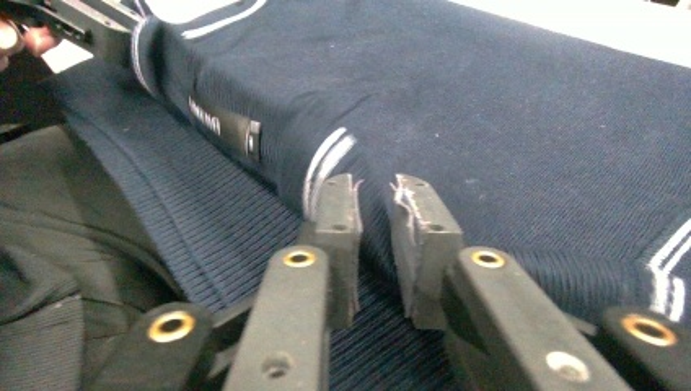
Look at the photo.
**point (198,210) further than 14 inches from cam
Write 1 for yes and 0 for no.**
0

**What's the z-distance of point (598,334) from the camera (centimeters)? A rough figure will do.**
That's 6 centimeters.

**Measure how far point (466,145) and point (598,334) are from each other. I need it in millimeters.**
Roughly 167 millimeters in a straight line.

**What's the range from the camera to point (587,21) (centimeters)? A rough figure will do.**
The camera is 36 centimeters from point (587,21).

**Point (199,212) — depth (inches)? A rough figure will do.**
It's about 7 inches away.

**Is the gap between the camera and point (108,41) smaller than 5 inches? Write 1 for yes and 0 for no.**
0

